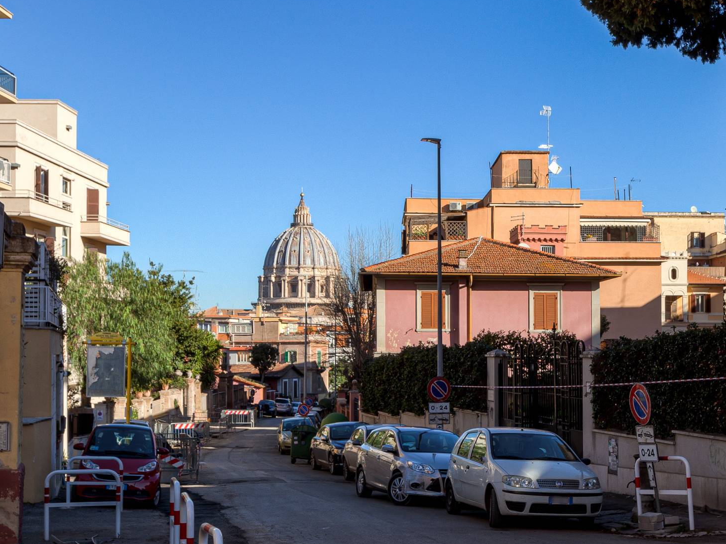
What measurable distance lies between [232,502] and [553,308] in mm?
28274

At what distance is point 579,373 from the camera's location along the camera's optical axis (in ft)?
70.2

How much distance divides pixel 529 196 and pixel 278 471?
3397 cm

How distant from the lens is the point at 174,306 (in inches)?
2472

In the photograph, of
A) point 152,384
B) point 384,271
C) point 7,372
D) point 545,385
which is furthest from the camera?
point 152,384

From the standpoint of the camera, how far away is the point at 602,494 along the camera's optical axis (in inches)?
598

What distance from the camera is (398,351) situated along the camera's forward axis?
45.0 m

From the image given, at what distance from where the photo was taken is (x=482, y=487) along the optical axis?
595 inches

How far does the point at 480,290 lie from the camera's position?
44678 millimetres

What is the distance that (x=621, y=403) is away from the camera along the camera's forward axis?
19.1 metres

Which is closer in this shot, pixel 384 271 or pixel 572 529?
pixel 572 529

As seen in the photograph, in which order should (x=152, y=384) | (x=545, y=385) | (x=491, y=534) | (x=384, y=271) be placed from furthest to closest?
(x=152, y=384) → (x=384, y=271) → (x=545, y=385) → (x=491, y=534)

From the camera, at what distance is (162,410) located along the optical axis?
208ft

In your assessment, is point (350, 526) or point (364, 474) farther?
point (364, 474)

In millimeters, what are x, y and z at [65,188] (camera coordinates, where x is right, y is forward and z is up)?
(-13921, 46789, 3899)

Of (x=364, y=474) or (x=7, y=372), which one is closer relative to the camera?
(x=7, y=372)

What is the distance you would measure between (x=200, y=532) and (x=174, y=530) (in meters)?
4.15

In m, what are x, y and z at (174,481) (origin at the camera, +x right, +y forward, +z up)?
(-2.09, 10.99, -2.32)

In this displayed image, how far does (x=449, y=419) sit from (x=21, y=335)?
18529 mm

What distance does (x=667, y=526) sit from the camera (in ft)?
45.2

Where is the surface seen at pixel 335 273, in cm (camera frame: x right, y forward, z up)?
(-164, 5905, -8)

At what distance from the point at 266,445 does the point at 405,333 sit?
11.7m

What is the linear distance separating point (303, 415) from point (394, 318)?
10.3 meters
